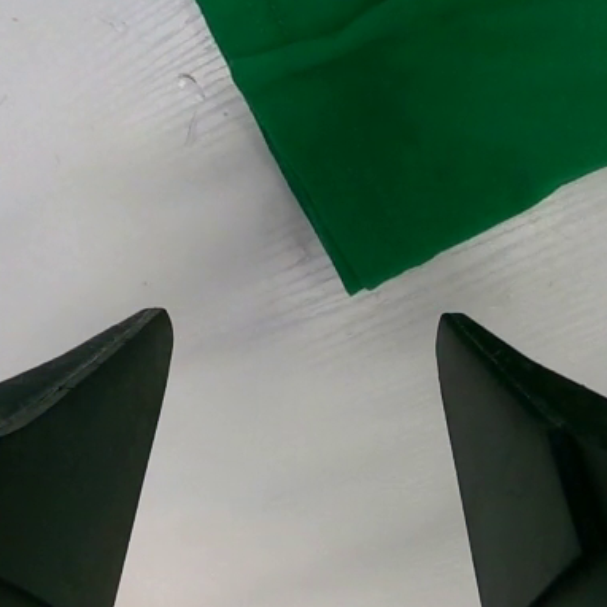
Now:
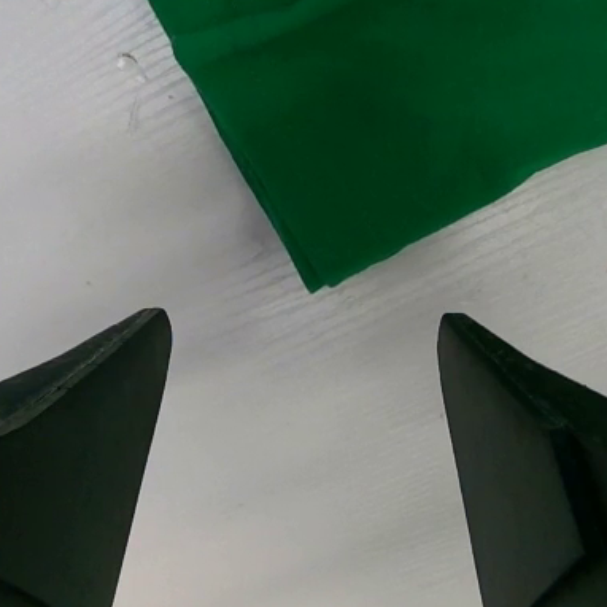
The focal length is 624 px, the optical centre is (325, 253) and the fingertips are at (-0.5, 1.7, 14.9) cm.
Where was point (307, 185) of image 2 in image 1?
[349, 195]
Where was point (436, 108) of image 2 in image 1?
[467, 126]
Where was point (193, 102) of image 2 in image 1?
[245, 119]
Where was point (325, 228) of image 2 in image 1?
[364, 235]
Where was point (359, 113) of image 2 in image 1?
[397, 131]
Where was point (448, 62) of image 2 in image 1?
[480, 84]
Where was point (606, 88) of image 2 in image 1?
out of view
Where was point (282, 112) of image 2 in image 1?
[327, 129]
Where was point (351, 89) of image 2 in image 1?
[391, 109]
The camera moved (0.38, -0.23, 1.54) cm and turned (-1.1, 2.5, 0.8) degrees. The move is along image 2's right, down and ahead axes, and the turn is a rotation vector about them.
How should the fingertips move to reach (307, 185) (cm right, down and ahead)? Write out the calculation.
Same point in image 1: (349, 195)
Lens distortion: small
Without the rotation = (349, 195) rotated by (1.1, -2.5, -0.8) degrees = (321, 183)
Shift in x = 321 - 307 = 14 px
Pixels from centre = 321 - 325 = -4 px
Depth = (focal length × move right - pixels from centre × move ahead) / shift = (624 × 0.38 - (-4) × 1.54) / 14 = (237.12 - (-6.16)) / 14 = 243.28 / 14 = 17.4 cm
Right of the camera = (x - centre x) × depth / focal length = (307 - 325) × 17.4 / 624 = -0.5 cm
Down from the camera = (y - centre y) × depth / focal length = (185 - 253) × 17.4 / 624 = -1.9 cm
Offset = (right, down, depth) - fingertips = (-0.5, -1.9, 17.4) - (-0.5, 1.7, 14.9) = (0.0, -3.6, 2.5) cm
Between the fingers? no
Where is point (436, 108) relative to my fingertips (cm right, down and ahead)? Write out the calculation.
Same point in image 1: (467, 126)
Lens distortion: small
Without the rotation = (467, 126) rotated by (1.1, -2.5, -0.8) degrees = (437, 113)
Shift in y = 113 - 108 = 5 px, too small to triangulate
Depth by eye ≈ 16.9 cm
Right of the camera = (x - centre x) × depth / focal length = (436 - 325) × 16.9 / 624 = 3.0 cm
Down from the camera = (y - centre y) × depth / focal length = (108 - 253) × 16.9 / 624 = -3.9 cm
Offset = (right, down, depth) - fingertips = (3.0, -3.9, 16.9) - (-0.5, 1.7, 14.9) = (3.5, -5.6, 2.0) cm
Between the fingers? no
